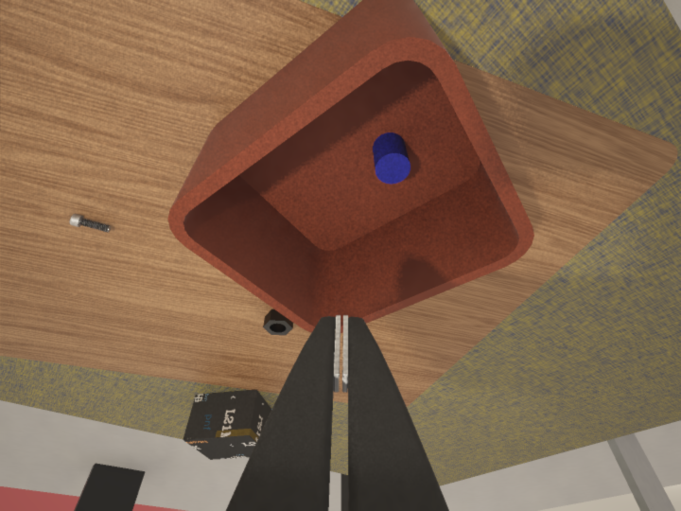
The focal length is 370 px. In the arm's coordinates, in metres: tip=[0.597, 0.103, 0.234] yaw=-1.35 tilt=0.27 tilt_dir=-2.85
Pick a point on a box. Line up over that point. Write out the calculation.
Box: pixel (226, 423)
Spot straight below the gripper: (340, 134)
Gap right in the picture ≈ -0.141 m
Gap up in the picture ≈ -0.371 m
Picture right, in the arm's axes = (cos(yaw), sin(yaw)) = (cos(-1.35), sin(-1.35)) = (0.219, -0.976)
Picture up, in the arm's axes = (-sin(yaw), cos(yaw)) = (0.976, 0.219)
Move = gap right × picture right + gap up × picture up = -0.141 × (0.219, -0.976) + (-0.371) × (0.976, 0.219) = (-0.393, 0.056) m
New position = tip + move = (0.597, 0.103) + (-0.393, 0.056) = (0.204, 0.159) m
Distance to move = √((-0.393)² + 0.056²) = 0.397 m
Lined up before moving (within 0.02 m)? 0.397 ≥ 0.02, so no
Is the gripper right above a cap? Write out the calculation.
Cap: pixel (391, 158)
Spot straight below the gripper: (340, 134)
Gap right in the picture ≈ 0.029 m
Gap up in the picture ≈ -0.001 m
Picture right, in the arm's axes = (cos(yaw), sin(yaw)) = (cos(-1.35), sin(-1.35)) = (0.219, -0.976)
Picture up, in the arm's axes = (-sin(yaw), cos(yaw)) = (0.976, 0.219)
Move = gap right × picture right + gap up × picture up = 0.029 × (0.219, -0.976) + (-0.001) × (0.976, 0.219) = (0.005, -0.029) m
New position = tip + move = (0.597, 0.103) + (0.005, -0.029) = (0.602, 0.074) m
Distance to move = √(0.005² + (-0.029)²) = 0.029 m
Lined up (within 0.02 m)? 0.029 ≥ 0.02, so no
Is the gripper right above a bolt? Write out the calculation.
Bolt: pixel (88, 223)
Spot straight below the gripper: (340, 134)
Gap right in the picture ≈ -0.190 m
Gap up in the picture ≈ -0.072 m
Picture right, in the arm's axes = (cos(yaw), sin(yaw)) = (cos(-1.35), sin(-1.35)) = (0.219, -0.976)
Picture up, in the arm's axes = (-sin(yaw), cos(yaw)) = (0.976, 0.219)
Move = gap right × picture right + gap up × picture up = -0.190 × (0.219, -0.976) + (-0.072) × (0.976, 0.219) = (-0.112, 0.170) m
New position = tip + move = (0.597, 0.103) + (-0.112, 0.170) = (0.485, 0.273) m
Distance to move = √((-0.112)² + 0.170²) = 0.204 m
Lined up (within 0.02 m)? 0.204 ≥ 0.02, so no
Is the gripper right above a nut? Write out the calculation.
Nut: pixel (275, 327)
Spot straight below the gripper: (340, 134)
Gap right in the picture ≈ -0.064 m
Gap up in the picture ≈ -0.208 m
Picture right, in the arm's axes = (cos(yaw), sin(yaw)) = (cos(-1.35), sin(-1.35)) = (0.219, -0.976)
Picture up, in the arm's axes = (-sin(yaw), cos(yaw)) = (0.976, 0.219)
Move = gap right × picture right + gap up × picture up = -0.064 × (0.219, -0.976) + (-0.208) × (0.976, 0.219) = (-0.217, 0.017) m
New position = tip + move = (0.597, 0.103) + (-0.217, 0.017) = (0.380, 0.120) m
Distance to move = √((-0.217)² + 0.017²) = 0.218 m
Lined up (within 0.02 m)? 0.218 ≥ 0.02, so no
